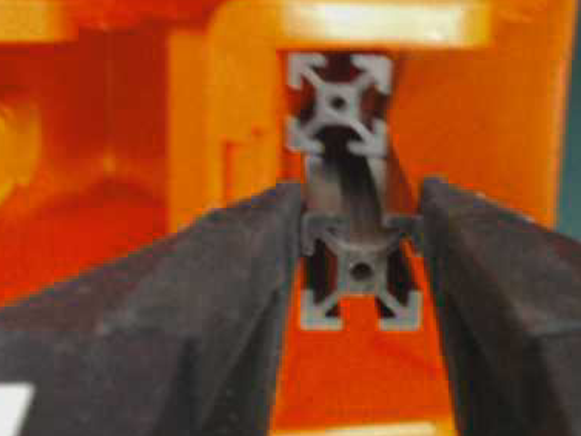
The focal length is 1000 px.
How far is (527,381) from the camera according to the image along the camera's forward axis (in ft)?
0.300

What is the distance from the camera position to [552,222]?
0.342m

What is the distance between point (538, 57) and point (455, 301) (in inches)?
8.56

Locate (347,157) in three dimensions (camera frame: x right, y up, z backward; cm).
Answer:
(1.1, 1.1, -19.1)

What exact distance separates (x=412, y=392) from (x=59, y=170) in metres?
0.173

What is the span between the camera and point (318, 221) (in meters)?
0.152

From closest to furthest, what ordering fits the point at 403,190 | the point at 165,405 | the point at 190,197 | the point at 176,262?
the point at 165,405
the point at 176,262
the point at 403,190
the point at 190,197

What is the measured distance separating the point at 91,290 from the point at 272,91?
107mm

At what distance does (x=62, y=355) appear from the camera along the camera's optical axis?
0.267 feet

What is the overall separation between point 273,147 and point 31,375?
126 mm

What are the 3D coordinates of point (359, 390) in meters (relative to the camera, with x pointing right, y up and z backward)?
(0.017, -0.041, -0.240)

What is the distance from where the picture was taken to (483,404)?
11.8 centimetres

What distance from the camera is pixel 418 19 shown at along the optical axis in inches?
7.73

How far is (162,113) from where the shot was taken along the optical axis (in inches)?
14.71

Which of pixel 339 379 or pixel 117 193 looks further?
pixel 117 193

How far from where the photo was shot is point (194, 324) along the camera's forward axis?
0.290ft

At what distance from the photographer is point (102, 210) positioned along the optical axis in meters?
0.369

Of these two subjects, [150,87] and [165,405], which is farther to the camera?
[150,87]

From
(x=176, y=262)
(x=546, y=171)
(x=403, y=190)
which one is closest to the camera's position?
(x=176, y=262)

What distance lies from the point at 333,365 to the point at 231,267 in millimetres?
149

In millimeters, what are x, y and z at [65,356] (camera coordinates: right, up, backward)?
(-18, -11, -81)

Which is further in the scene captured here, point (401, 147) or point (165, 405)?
point (401, 147)

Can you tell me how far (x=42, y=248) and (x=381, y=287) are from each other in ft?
0.672
